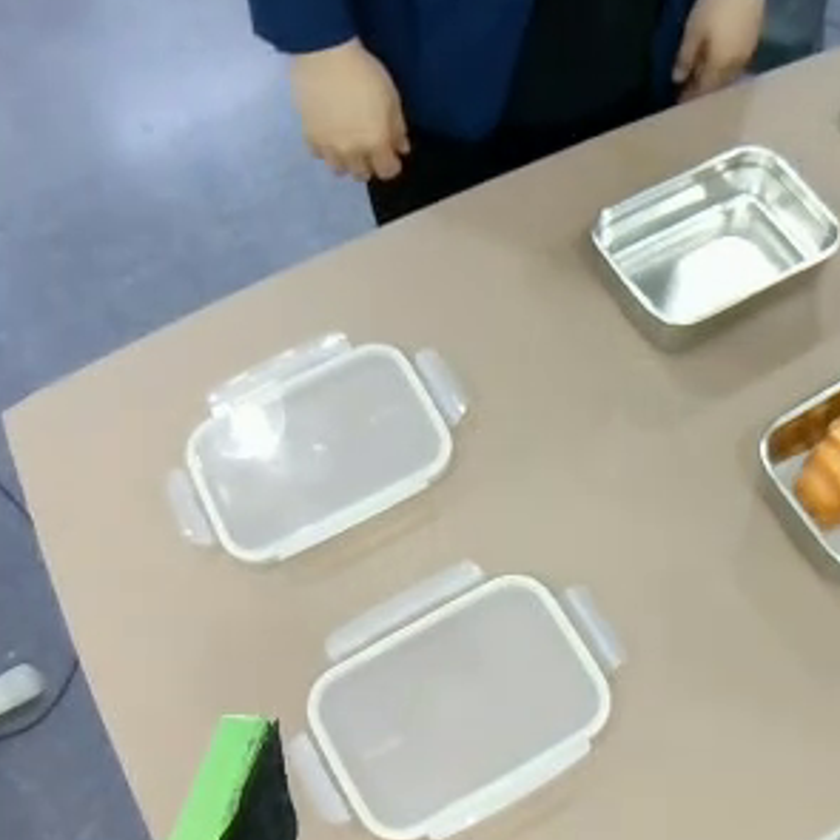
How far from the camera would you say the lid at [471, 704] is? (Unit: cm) Around 68.1 cm.
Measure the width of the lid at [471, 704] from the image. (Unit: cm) Around 19.2 cm.
